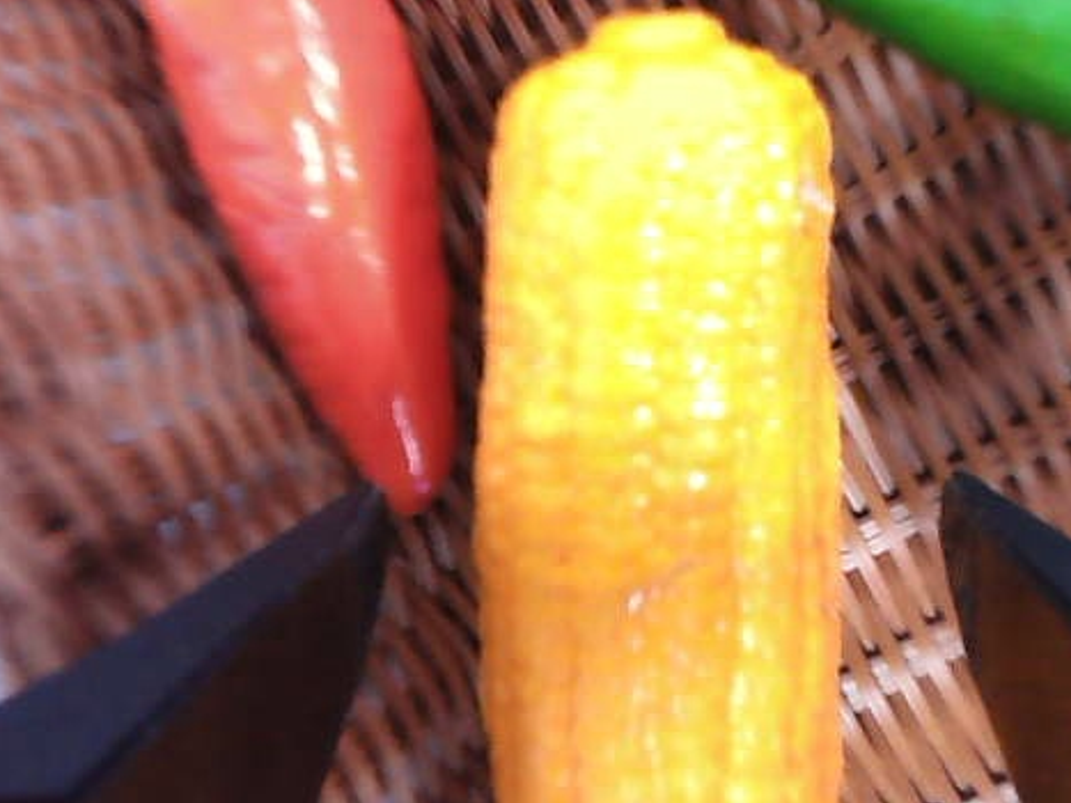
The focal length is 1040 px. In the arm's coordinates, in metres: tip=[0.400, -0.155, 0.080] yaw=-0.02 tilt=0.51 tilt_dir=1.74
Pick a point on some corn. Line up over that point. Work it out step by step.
Corn: pixel (657, 418)
Going straight down, the gripper lands at: (676, 506)
Error right in the image ≈ -0.001 m
Error up in the image ≈ 0.010 m
Image right, in the arm's axes = (cos(yaw), sin(yaw)) = (cos(-0.02), sin(-0.02)) = (1.000, -0.020)
Image up, in the arm's axes = (-sin(yaw), cos(yaw)) = (0.020, 1.000)
Move = error right * image right + error up * image up = -0.001 * (1.000, -0.020) + 0.010 * (0.020, 1.000) = (-0.001, 0.010) m
Goal = tip + move = (0.400, -0.155) + (-0.001, 0.010) = (0.399, -0.145) m
Distance to move = sqrt((-0.001)^2 + 0.010^2) = 0.010 m
Lined up already (within 0.02 m)? 0.010 < 0.02, so yes
